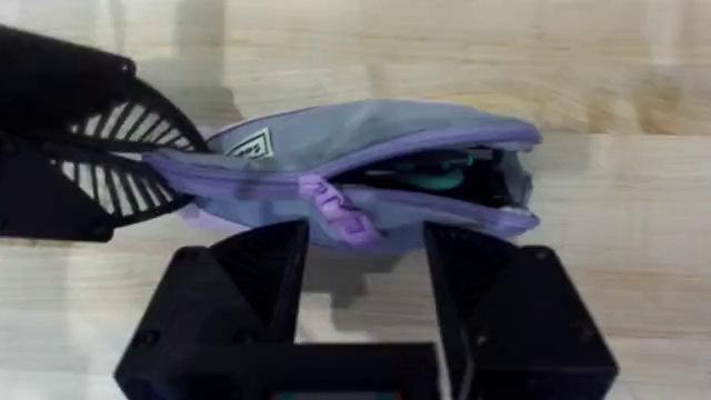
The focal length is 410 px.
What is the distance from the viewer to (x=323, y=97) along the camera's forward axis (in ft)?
0.94

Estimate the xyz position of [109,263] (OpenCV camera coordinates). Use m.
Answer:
(-0.182, 0.051, 0.295)

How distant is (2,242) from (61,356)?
94 millimetres

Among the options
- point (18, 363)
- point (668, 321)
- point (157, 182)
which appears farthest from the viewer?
point (18, 363)

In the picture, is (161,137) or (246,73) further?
(246,73)

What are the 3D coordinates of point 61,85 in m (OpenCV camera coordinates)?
(-0.128, -0.047, 0.174)

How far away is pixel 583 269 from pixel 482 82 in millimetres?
145

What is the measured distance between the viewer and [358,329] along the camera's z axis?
11.24 inches

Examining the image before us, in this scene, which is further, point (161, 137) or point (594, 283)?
point (594, 283)

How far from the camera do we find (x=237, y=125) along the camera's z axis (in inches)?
9.82

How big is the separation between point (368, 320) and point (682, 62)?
0.899 ft

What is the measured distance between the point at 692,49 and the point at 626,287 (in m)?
0.17

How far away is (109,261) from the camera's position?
295 millimetres

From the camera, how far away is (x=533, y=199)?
277 mm

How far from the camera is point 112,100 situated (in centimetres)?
18.7

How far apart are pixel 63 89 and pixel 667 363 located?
0.38m

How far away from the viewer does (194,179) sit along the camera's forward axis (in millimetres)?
213

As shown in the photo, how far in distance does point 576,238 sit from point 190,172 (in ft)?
0.81

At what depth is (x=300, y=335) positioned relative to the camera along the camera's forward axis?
28.8cm

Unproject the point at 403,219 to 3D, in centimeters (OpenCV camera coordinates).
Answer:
(2.2, 1.3, 20.5)

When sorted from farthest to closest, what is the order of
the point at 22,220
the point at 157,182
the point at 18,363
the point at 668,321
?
1. the point at 18,363
2. the point at 668,321
3. the point at 157,182
4. the point at 22,220

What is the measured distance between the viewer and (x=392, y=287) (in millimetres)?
284
